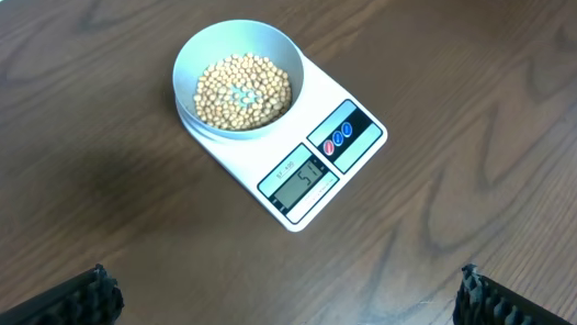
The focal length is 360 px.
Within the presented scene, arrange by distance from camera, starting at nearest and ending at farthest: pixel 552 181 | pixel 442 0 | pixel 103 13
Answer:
pixel 552 181
pixel 103 13
pixel 442 0

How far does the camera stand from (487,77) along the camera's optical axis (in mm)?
433

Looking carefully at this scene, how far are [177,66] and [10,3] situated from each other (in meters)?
0.293

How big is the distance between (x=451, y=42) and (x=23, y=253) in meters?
0.533

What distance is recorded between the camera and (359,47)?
44.0 cm

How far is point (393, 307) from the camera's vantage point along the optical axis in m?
0.339

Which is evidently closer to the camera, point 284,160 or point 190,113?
point 190,113

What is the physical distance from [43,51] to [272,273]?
373 millimetres

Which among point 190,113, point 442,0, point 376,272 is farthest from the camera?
point 442,0

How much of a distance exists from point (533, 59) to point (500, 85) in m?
0.064

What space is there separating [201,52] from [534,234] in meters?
0.391

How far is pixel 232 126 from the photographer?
340 mm

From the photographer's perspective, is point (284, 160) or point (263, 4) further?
point (263, 4)

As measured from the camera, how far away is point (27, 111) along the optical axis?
394 mm

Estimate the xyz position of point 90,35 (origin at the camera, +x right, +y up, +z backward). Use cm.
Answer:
(-24.0, 15.3, -43.1)

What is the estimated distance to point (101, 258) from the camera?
13.55 inches

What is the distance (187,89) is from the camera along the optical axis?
341 millimetres

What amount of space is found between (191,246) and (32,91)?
259 millimetres

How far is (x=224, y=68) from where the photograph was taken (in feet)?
1.198

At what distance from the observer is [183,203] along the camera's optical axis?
0.365 m

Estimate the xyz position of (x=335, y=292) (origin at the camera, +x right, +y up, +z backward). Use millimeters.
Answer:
(45, -126, -341)

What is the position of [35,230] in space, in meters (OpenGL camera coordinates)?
(-0.251, -0.067, -0.351)
